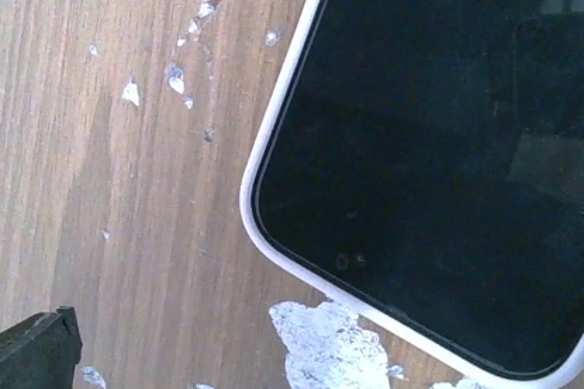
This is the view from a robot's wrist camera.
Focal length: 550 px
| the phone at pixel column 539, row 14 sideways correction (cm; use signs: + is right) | 3.6 |
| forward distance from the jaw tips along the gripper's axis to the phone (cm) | 2.7 |
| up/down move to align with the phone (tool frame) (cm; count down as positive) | -5.1 |
